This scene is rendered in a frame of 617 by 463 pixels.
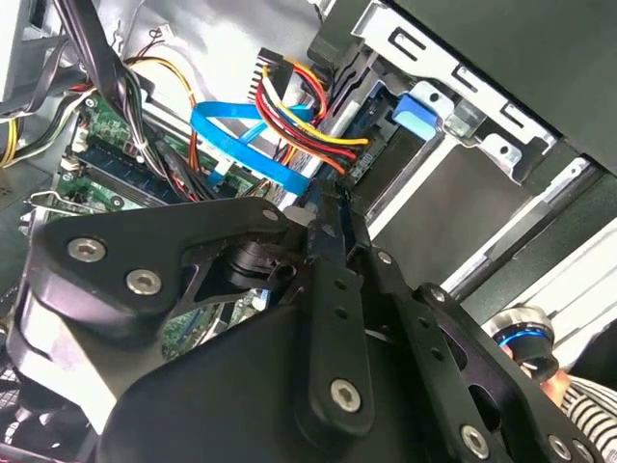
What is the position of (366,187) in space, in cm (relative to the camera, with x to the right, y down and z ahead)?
(2.6, -1.8, 16.5)

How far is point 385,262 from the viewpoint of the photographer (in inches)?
4.87

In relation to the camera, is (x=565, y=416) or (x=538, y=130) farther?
(x=538, y=130)

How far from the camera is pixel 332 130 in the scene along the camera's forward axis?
158mm

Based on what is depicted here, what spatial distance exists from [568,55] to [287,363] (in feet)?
0.402

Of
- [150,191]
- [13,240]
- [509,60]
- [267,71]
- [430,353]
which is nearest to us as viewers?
[430,353]

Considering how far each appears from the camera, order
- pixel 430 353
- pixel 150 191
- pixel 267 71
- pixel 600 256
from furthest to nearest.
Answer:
pixel 600 256
pixel 150 191
pixel 267 71
pixel 430 353

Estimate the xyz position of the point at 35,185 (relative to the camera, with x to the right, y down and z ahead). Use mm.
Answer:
(-223, -36, 311)

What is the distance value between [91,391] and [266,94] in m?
0.126

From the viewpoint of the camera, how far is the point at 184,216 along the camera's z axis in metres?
0.092

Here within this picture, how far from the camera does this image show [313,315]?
7.7 centimetres

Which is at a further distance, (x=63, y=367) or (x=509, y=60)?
(x=509, y=60)

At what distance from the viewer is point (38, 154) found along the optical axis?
0.318 metres

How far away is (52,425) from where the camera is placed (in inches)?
12.11

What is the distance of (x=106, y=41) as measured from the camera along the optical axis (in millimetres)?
169

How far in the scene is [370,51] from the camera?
19.5 centimetres

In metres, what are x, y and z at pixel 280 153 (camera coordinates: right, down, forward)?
(-0.018, -0.051, 0.257)

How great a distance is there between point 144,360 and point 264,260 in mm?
46

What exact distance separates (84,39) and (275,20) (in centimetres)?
14.3

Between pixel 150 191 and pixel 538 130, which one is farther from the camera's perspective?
pixel 150 191

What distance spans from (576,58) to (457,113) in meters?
0.041

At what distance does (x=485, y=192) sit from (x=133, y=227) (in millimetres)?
176

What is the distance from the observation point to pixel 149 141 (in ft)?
0.774
